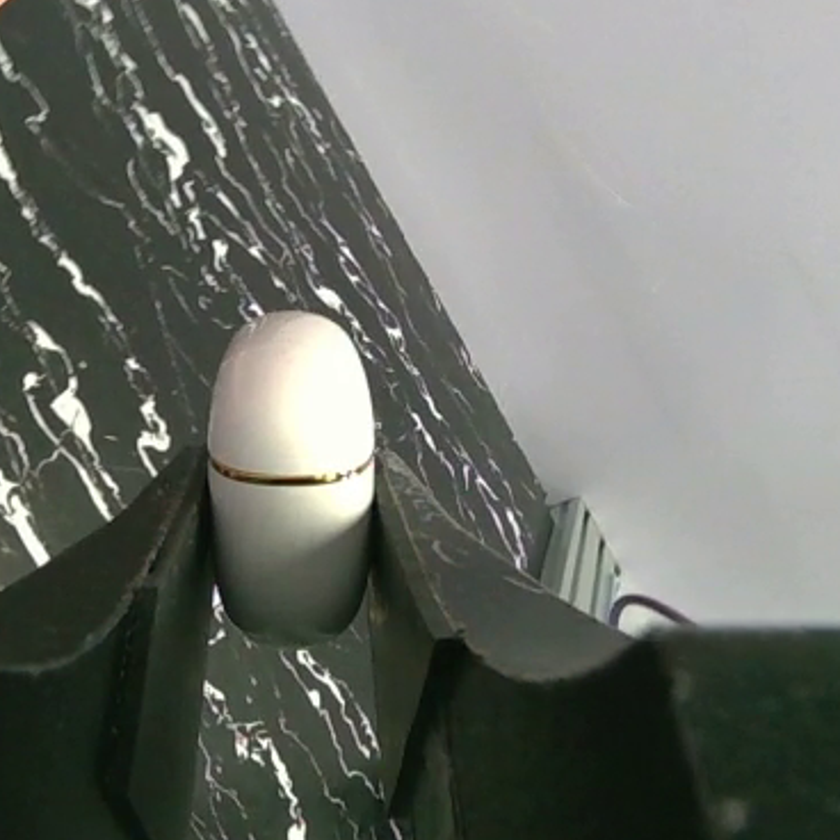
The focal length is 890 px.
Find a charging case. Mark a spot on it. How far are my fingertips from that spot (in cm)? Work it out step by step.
Where the fingertips would meet: pixel (286, 473), depth ≈ 14.9 cm
Charging case: pixel (291, 418), depth ≈ 11.4 cm
Forward = object depth - fingertip depth = 11.4 - 14.9 = -3.5 cm
Right of the fingertips ≈ 0.1 cm
Down from the fingertips ≈ -1.1 cm
Distance = √(forward² + right² + down²) = √((-3.5)² + 0.1² + (-1.1)²) = 3.7 cm
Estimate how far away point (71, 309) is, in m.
0.344
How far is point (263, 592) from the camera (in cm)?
11.7
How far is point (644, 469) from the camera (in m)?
0.764
